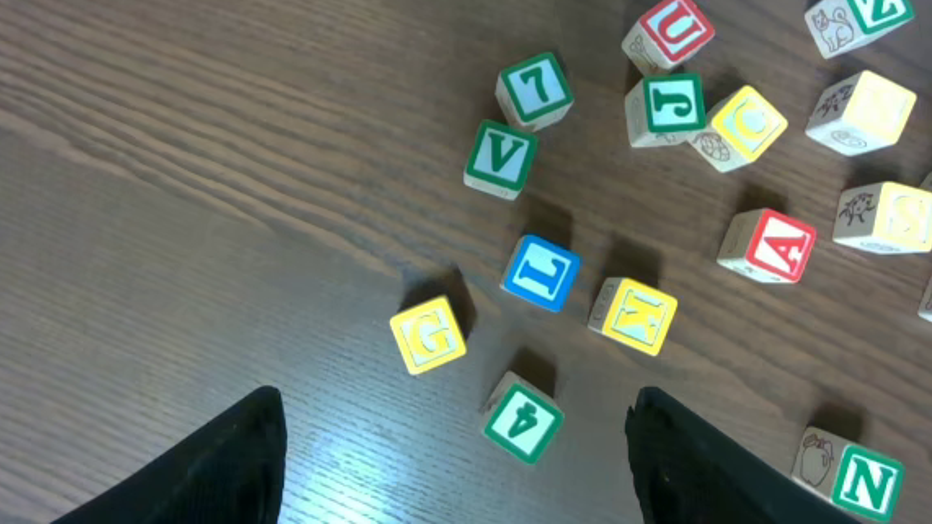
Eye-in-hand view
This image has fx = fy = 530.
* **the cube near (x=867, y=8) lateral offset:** 216mm to the right
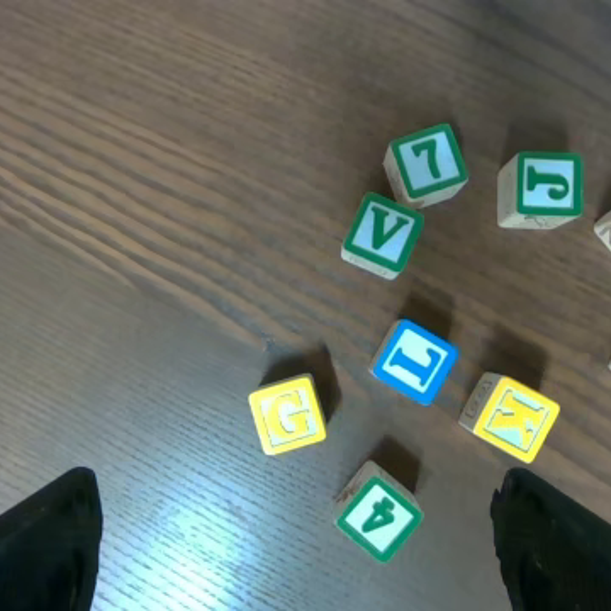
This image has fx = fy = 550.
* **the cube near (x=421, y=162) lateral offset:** 61mm to the right
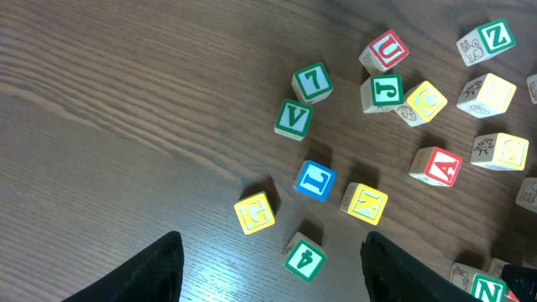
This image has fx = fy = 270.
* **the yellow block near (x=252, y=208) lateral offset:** 15mm to the left
